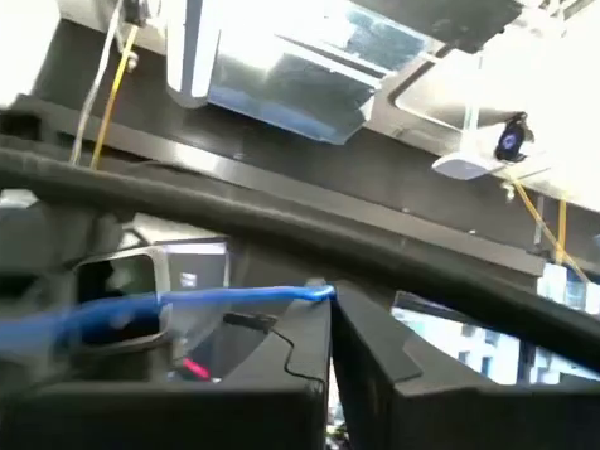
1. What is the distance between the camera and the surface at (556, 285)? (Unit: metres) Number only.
3.98
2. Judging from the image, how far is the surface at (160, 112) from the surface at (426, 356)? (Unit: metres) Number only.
3.40
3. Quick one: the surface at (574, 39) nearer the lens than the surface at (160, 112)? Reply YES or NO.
YES.
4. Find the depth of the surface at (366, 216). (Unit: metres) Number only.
3.52
